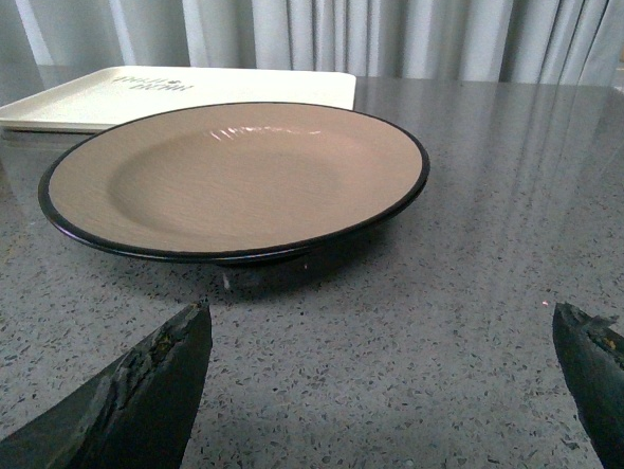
Prompt: The plate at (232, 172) — how far ahead of the fingertips along the approach axis?
A: 0.204 metres
B: 0.339 metres
C: 0.565 metres
D: 0.942 metres
Response: A

Prompt: From the wrist camera view, is the plate on the gripper's left side?
A: No
B: Yes
Response: B

